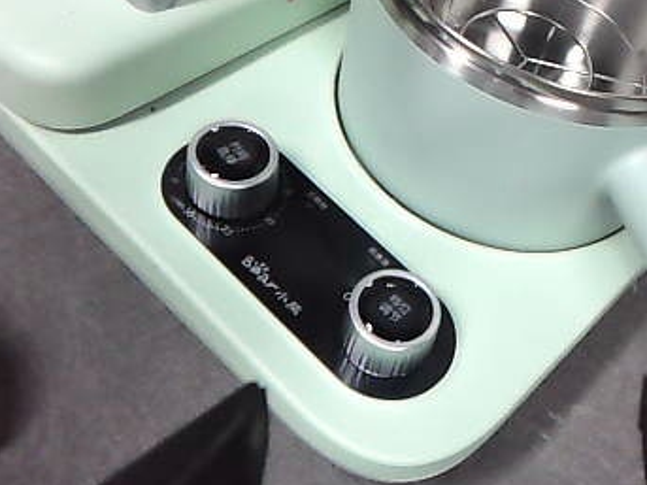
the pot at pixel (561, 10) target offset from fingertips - 48 millimeters right, 16 millimeters up, 279 millimeters forward
